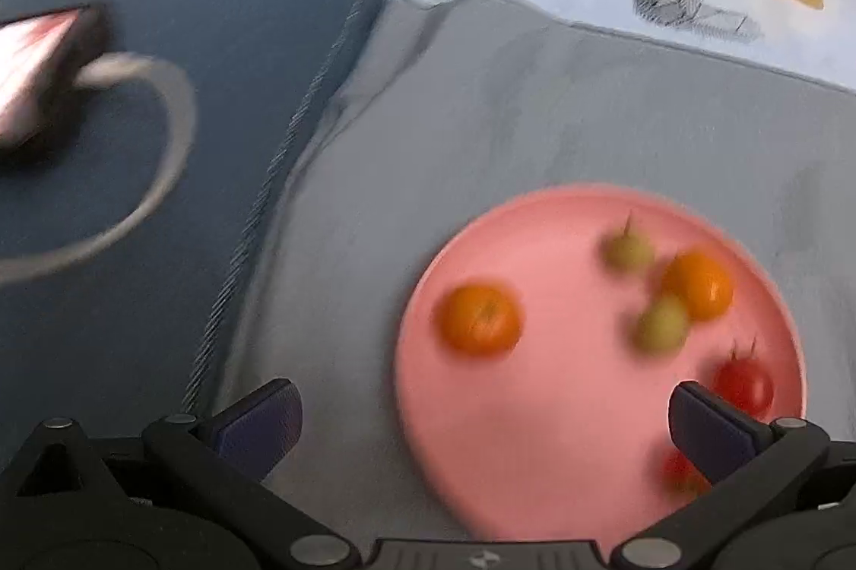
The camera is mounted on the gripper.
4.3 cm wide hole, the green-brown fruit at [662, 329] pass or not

yes

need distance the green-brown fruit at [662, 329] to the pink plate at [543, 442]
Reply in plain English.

Straight-line distance, the green-brown fruit at [662, 329] to the pink plate at [543, 442]: 7.9 cm.

